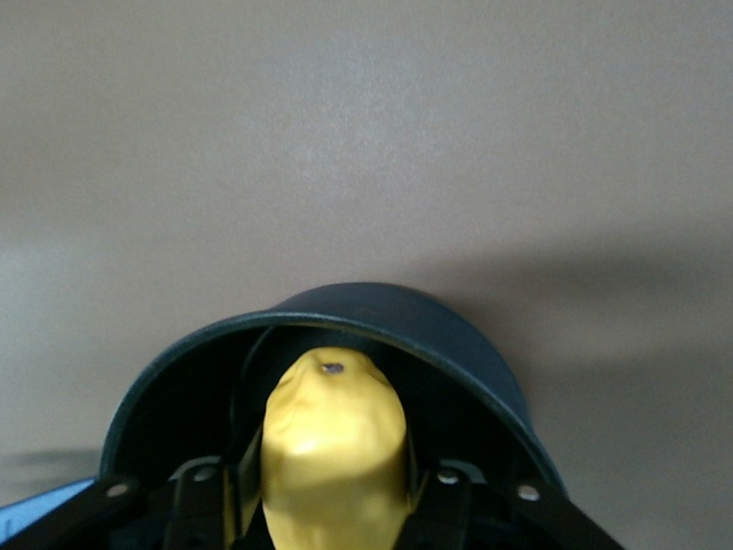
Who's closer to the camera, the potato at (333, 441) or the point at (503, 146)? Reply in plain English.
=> Should be the potato at (333, 441).
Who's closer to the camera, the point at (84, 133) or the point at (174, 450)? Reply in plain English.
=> Should be the point at (174, 450).
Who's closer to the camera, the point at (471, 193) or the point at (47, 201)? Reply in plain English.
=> Should be the point at (471, 193).
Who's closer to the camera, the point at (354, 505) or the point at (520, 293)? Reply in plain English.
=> Should be the point at (354, 505).
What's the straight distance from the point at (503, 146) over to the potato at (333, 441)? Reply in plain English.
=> I get 14.4 centimeters.
